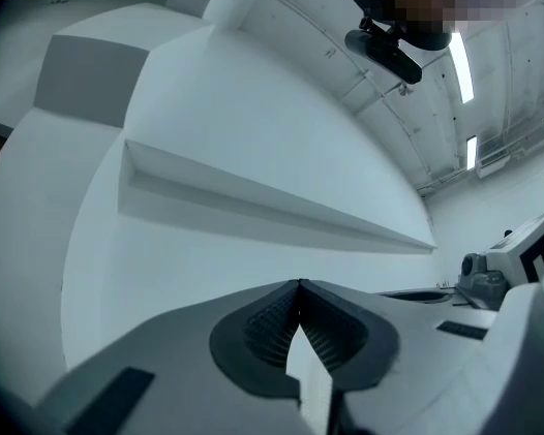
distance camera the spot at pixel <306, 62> Around 1109 mm.
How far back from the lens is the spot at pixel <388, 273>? Around 1020 mm.
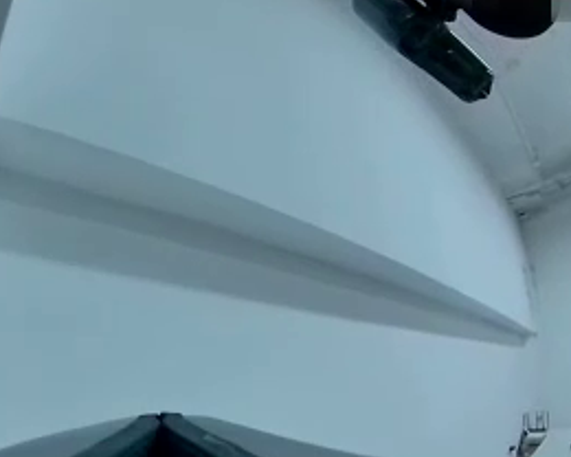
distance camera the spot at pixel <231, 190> Around 570 mm.
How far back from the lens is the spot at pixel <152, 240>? Around 585 mm.
